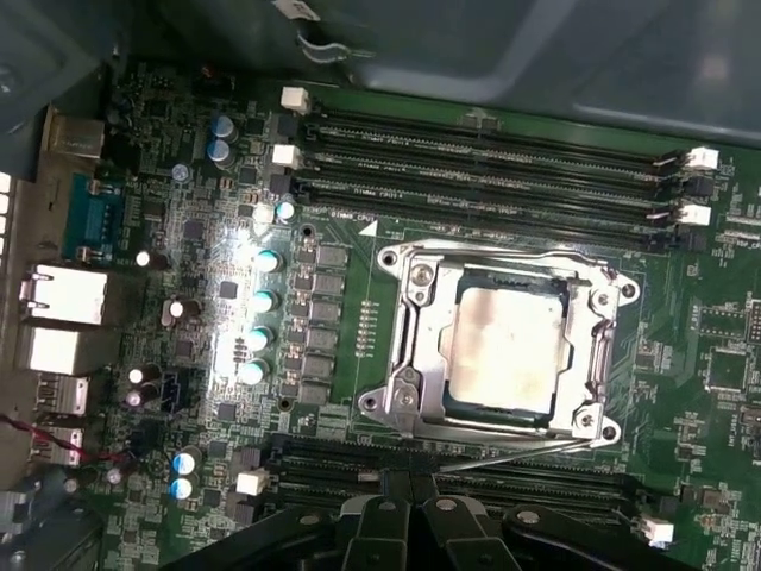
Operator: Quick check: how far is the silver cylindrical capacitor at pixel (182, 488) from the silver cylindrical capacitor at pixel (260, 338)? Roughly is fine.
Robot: ~0.06 meters
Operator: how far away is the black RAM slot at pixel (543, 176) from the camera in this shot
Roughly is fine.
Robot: ~0.18 meters
